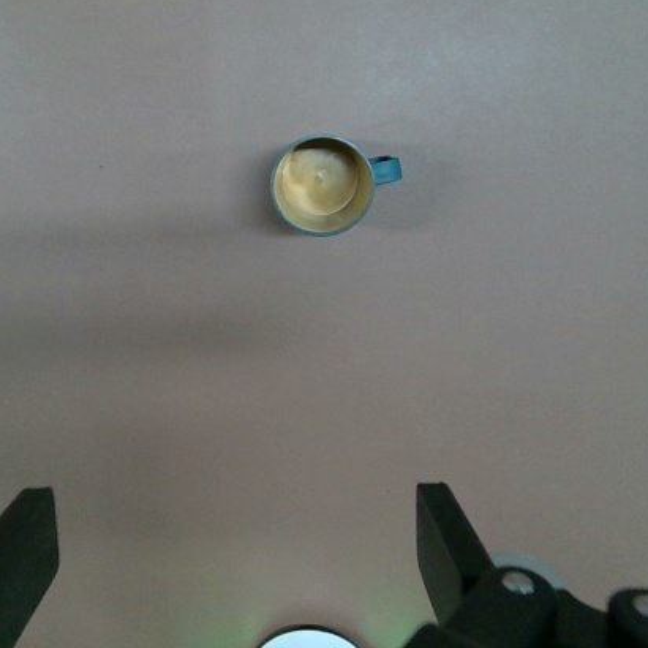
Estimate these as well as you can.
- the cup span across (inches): 3.7
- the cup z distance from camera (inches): 22.9
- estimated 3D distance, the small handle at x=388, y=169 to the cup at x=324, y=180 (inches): 2.4
